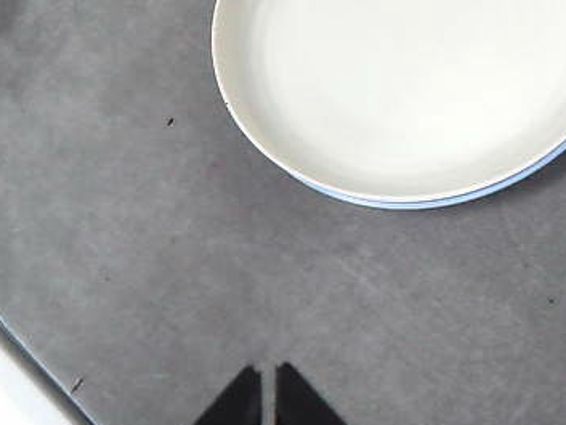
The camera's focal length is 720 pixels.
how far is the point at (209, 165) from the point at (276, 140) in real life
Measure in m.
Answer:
Around 0.051 m
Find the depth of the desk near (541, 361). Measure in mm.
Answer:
Around 319 mm
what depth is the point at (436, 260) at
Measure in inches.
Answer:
Around 13.7 in
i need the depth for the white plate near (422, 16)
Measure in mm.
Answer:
Around 389 mm
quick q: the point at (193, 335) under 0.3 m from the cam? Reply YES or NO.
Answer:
NO
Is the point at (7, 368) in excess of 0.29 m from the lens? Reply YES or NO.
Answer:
YES
